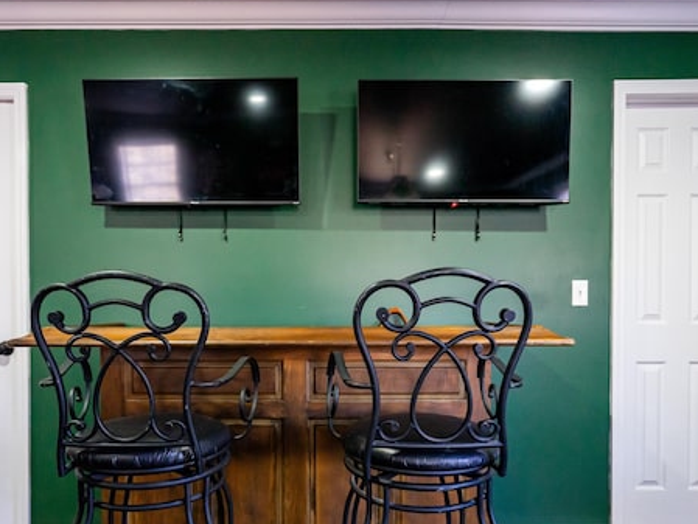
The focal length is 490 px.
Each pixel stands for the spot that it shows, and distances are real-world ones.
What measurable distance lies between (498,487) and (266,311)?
142 cm

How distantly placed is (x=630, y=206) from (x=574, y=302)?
556 mm

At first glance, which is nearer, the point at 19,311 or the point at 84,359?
the point at 84,359

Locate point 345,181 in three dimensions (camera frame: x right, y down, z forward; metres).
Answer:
(-0.02, -0.39, 2.41)

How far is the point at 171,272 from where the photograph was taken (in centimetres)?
239

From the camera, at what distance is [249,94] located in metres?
2.24

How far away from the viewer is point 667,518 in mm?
2423

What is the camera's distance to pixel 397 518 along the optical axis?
1.88m

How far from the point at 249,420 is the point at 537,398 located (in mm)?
1468

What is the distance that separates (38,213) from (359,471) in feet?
6.43

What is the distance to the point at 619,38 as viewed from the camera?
8.07 feet

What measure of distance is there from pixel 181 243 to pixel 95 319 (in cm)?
56

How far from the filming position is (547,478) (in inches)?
93.4

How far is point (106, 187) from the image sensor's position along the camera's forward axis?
2.26m

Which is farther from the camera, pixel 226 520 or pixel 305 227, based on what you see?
pixel 305 227

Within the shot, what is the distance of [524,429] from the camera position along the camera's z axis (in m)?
2.39

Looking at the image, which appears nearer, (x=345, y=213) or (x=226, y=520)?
(x=226, y=520)

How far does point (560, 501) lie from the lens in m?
2.36

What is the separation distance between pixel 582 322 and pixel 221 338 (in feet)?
5.62

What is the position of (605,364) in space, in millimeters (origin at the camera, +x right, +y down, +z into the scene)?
(1252, 504, 2401)

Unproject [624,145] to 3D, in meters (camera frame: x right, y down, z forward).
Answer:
(1.33, -0.56, 2.43)
